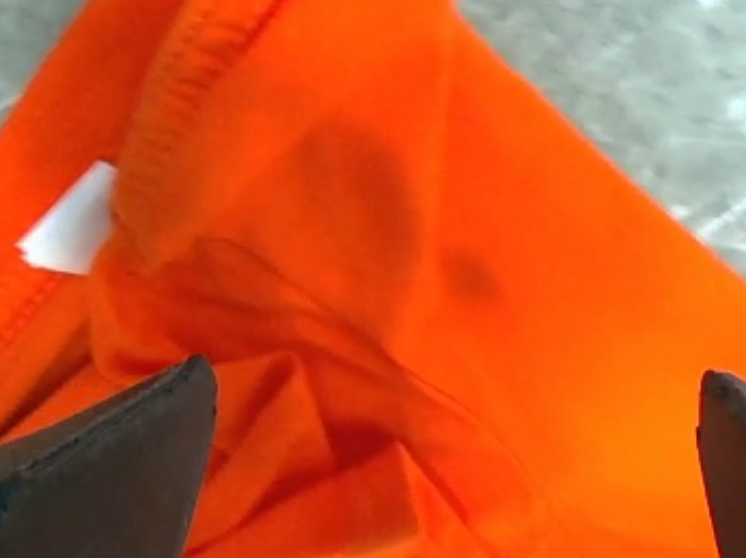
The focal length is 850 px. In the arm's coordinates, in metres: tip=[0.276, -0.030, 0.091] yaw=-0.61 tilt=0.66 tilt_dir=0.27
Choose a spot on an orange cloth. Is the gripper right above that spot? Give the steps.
Orange cloth: pixel (453, 548)
Going straight down, the gripper lands at: (347, 268)
Gap right in the picture: about 0.028 m
Gap up in the picture: about -0.096 m
Picture right, in the arm's axes = (cos(yaw), sin(yaw)) = (cos(-0.61), sin(-0.61)) = (0.820, -0.573)
Picture up, in the arm's axes = (-sin(yaw), cos(yaw)) = (0.573, 0.820)
Move = gap right * picture right + gap up * picture up = 0.028 * (0.820, -0.573) + (-0.096) * (0.573, 0.820) = (-0.032, -0.095) m
New position = tip + move = (0.276, -0.030) + (-0.032, -0.095) = (0.244, -0.125) m
Length of the move = sqrt((-0.032)^2 + (-0.095)^2) = 0.100 m
Lined up (within 0.02 m)? 0.100 >= 0.02, so no
